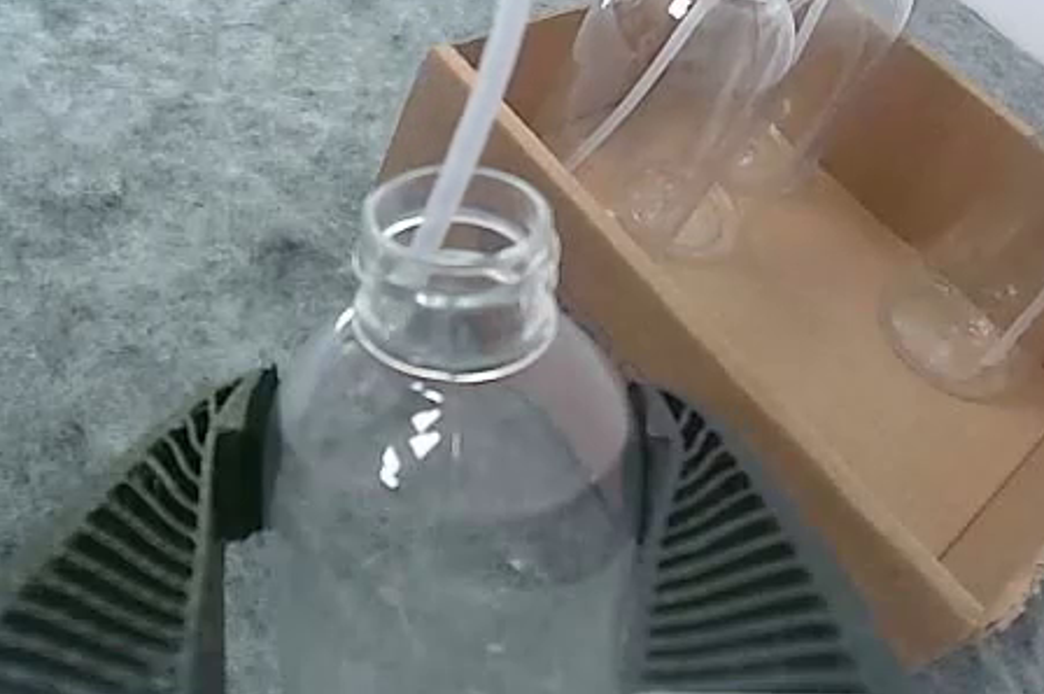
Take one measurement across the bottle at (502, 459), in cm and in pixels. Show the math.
Physical span ~ 4.1 cm
Opposite edges: (273, 459), (637, 459)
Span in pixels = 637 - 273 = 364 px
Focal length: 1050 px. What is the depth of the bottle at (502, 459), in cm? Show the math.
Distance = focal length * physical span / span in pixels = 1050 * 4.1 / 364 = 11.8 cm
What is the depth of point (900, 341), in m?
0.30
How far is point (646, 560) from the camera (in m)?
0.10
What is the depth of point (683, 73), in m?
0.21
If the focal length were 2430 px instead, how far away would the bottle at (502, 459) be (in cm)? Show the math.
Distance = focal length * physical span / span in pixels = 2430 * 4.1 / 364 = 27.4 cm
